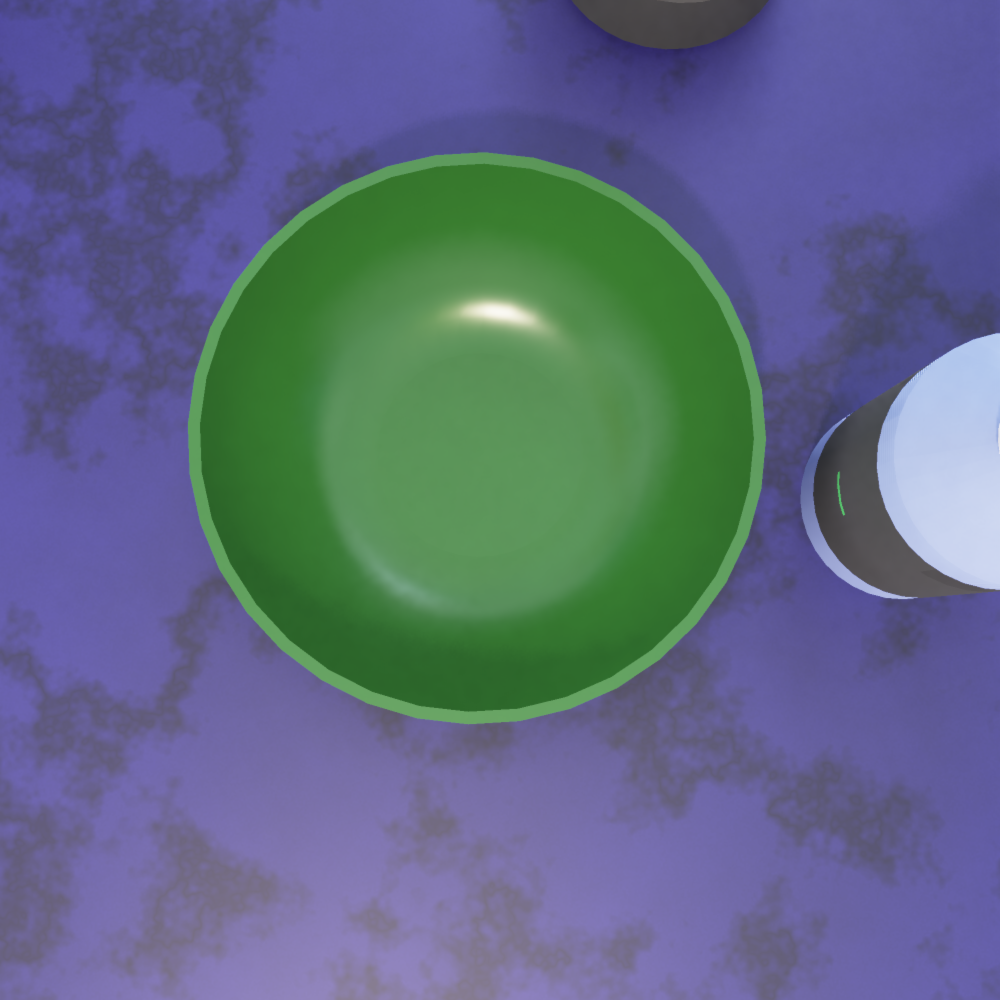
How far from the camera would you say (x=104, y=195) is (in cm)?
36.6

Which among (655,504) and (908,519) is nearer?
(908,519)

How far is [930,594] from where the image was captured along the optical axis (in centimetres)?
31.8

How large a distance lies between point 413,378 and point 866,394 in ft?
0.423

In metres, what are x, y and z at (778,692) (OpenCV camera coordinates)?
(0.077, 0.054, 0.350)

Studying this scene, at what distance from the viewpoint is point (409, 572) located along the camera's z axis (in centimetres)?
34.9

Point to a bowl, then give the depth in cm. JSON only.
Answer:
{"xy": [476, 438], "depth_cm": 35.4}

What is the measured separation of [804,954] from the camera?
34.3cm

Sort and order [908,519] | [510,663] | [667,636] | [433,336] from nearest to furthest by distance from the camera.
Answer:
[908,519], [667,636], [510,663], [433,336]

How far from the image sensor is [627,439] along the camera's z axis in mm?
351

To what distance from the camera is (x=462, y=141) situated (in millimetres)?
367

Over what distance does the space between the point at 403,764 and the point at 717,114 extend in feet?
0.680

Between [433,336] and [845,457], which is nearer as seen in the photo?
[845,457]

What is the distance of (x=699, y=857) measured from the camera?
1.134ft

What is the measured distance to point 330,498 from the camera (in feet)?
1.143

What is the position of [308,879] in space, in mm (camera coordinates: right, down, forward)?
(-52, 104, 345)

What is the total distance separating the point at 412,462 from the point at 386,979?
14.1 centimetres

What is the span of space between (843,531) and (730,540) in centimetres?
3.2
